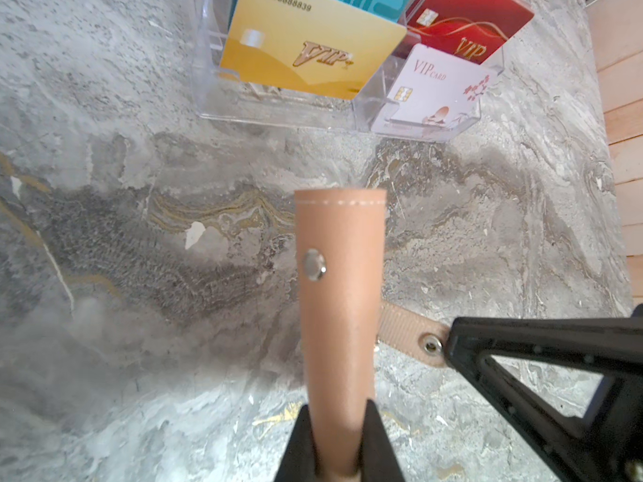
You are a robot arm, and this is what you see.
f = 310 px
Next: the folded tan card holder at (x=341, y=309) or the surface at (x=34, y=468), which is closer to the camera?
folded tan card holder at (x=341, y=309)
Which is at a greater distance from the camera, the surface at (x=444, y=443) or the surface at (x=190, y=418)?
surface at (x=444, y=443)
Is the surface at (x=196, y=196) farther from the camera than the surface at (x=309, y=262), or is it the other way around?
surface at (x=196, y=196)
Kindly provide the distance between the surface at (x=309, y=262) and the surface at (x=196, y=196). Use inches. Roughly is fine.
4
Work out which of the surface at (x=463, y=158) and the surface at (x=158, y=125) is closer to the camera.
surface at (x=158, y=125)
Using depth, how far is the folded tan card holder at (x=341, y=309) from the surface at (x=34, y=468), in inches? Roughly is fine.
5
